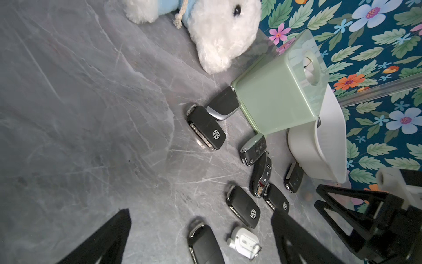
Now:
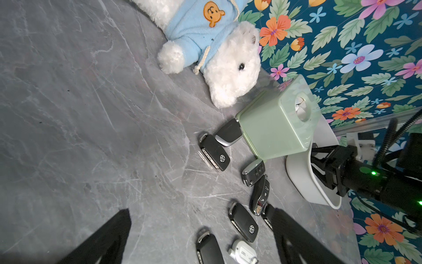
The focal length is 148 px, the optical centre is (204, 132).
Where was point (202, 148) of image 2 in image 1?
[190, 123]
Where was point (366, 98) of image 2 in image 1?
[374, 61]
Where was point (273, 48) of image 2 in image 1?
[273, 1]
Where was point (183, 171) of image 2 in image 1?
[166, 152]
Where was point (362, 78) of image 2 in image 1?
[373, 37]
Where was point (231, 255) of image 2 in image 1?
[231, 245]
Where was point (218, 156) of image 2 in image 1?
[210, 132]
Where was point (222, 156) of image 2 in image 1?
[216, 131]
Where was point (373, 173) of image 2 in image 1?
moved
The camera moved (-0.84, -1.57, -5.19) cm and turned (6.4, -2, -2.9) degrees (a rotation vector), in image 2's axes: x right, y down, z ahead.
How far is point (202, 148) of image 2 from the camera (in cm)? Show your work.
Match in image 1: (190, 123)
Lens distortion: small
Corrected for the turn = (190, 123) rotated by (-6.4, 2, 2.9) degrees = (195, 139)
Parallax in y = 139 - 148 = -9 px, too small to triangulate
Depth by eye ≈ 25.6 cm
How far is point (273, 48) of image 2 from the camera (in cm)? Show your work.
Match in image 1: (273, 1)
Lens distortion: small, but non-square pixels can throw off triangulation
Depth by eye ≈ 44.5 cm
